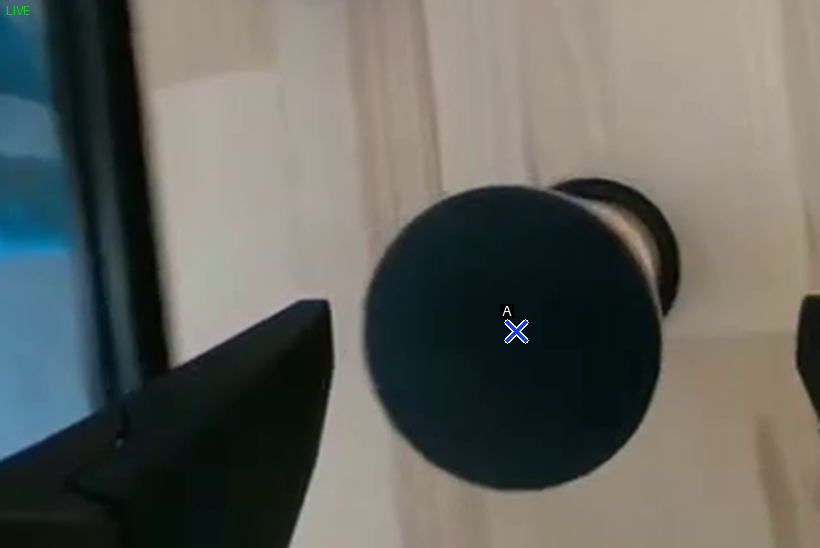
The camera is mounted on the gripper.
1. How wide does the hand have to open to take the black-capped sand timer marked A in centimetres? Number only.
4.0
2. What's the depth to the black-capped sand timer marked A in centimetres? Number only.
10.7
